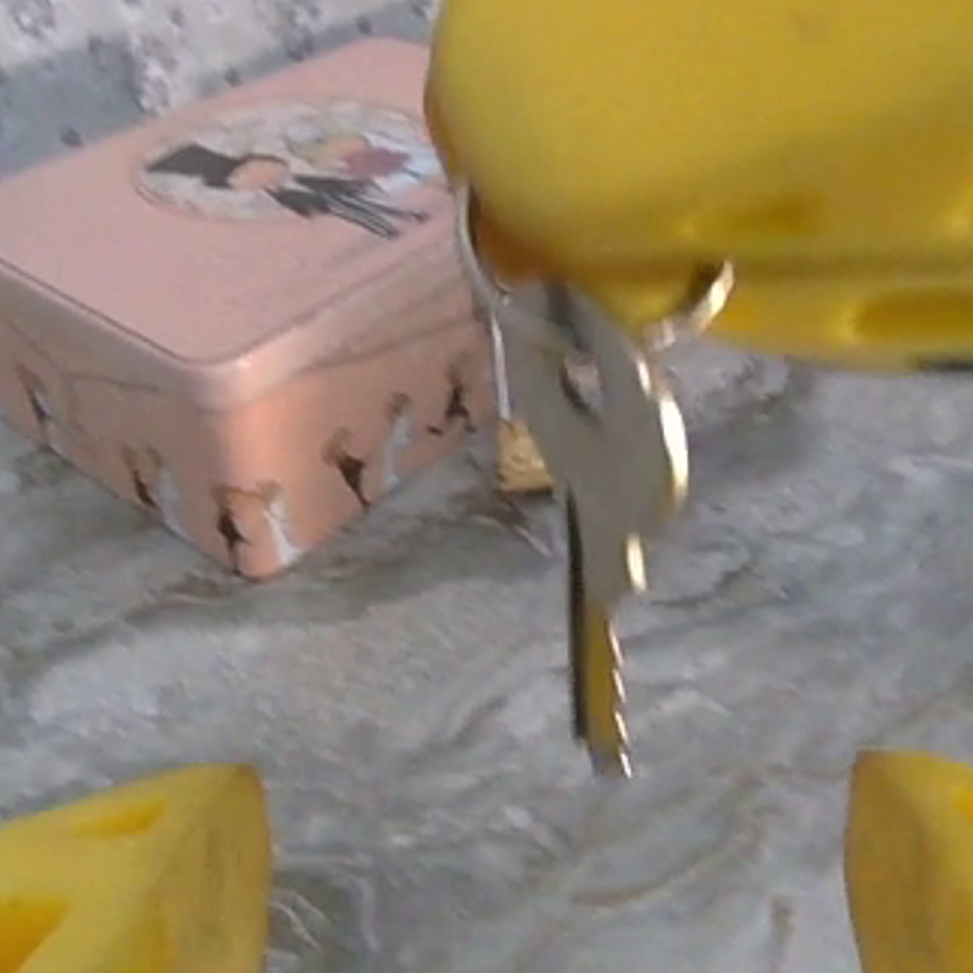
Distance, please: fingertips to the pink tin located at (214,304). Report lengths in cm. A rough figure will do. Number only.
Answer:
30
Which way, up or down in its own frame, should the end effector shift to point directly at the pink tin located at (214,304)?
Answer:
down
